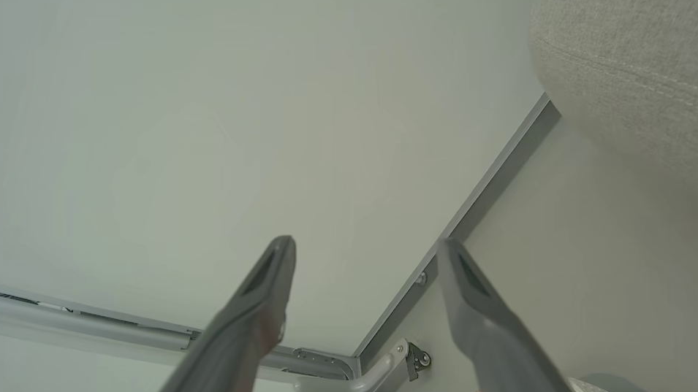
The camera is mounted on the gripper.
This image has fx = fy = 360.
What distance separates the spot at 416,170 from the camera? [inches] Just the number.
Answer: 26.9
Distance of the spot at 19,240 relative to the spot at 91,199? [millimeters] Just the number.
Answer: 180
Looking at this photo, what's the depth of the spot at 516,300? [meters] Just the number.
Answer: 0.621
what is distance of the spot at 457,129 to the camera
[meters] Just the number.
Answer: 0.650
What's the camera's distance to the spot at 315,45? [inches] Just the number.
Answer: 22.0
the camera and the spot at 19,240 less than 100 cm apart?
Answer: Yes.
